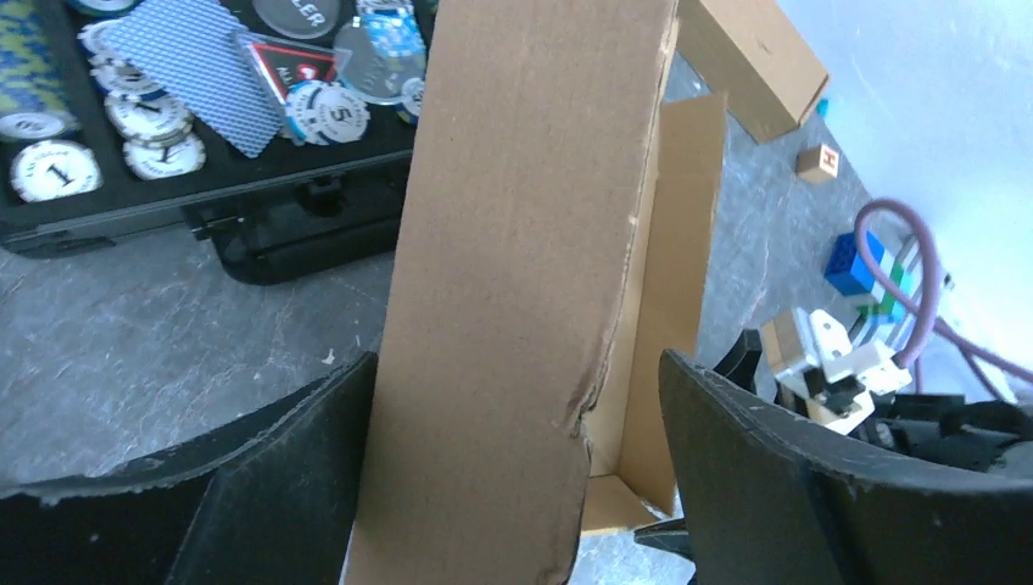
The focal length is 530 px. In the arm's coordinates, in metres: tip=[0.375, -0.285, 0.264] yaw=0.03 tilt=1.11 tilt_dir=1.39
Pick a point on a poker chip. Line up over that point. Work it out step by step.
Poker chip: pixel (55, 171)
Going straight down, the gripper lands at: (518, 360)
Error right in the picture ≈ -0.185 m
Error up in the picture ≈ 0.108 m
Picture right, in the arm's axes = (cos(yaw), sin(yaw)) = (cos(0.03), sin(0.03)) = (1.000, 0.030)
Picture up, in the arm's axes = (-sin(yaw), cos(yaw)) = (-0.030, 1.000)
Move = error right · picture right + error up · picture up = -0.185 · (1.000, 0.030) + 0.108 · (-0.030, 1.000) = (-0.188, 0.102) m
New position = tip + move = (0.375, -0.285) + (-0.188, 0.102) = (0.187, -0.183) m
Distance to move = √((-0.188)² + 0.102²) = 0.214 m
Already lined up (within 0.02 m)? 0.214 ≥ 0.02, so no
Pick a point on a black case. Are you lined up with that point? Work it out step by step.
Black case: pixel (295, 210)
Going straight down, the gripper lands at: (518, 360)
Error right in the picture ≈ -0.067 m
Error up in the picture ≈ 0.109 m
Picture right, in the arm's axes = (cos(yaw), sin(yaw)) = (cos(0.03), sin(0.03)) = (1.000, 0.030)
Picture up, in the arm's axes = (-sin(yaw), cos(yaw)) = (-0.030, 1.000)
Move = error right · picture right + error up · picture up = -0.067 · (1.000, 0.030) + 0.109 · (-0.030, 1.000) = (-0.070, 0.107) m
New position = tip + move = (0.375, -0.285) + (-0.070, 0.107) = (0.305, -0.178) m
Distance to move = √((-0.070)² + 0.107²) = 0.128 m
Lined up (within 0.02 m)? 0.128 ≥ 0.02, so no
